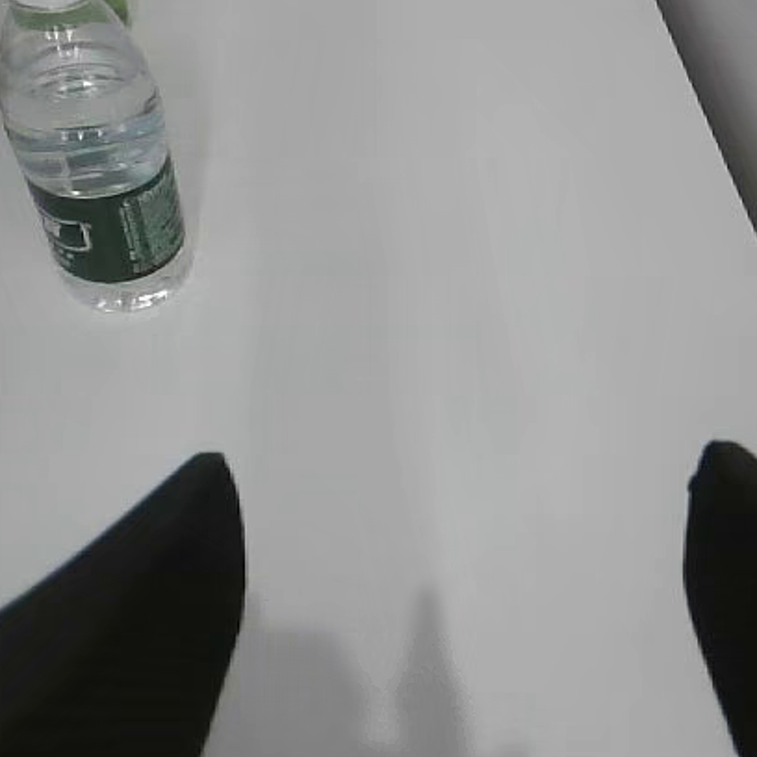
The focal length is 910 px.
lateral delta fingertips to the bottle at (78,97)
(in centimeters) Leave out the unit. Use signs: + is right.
-13.8
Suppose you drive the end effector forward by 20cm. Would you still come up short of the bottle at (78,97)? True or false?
True.
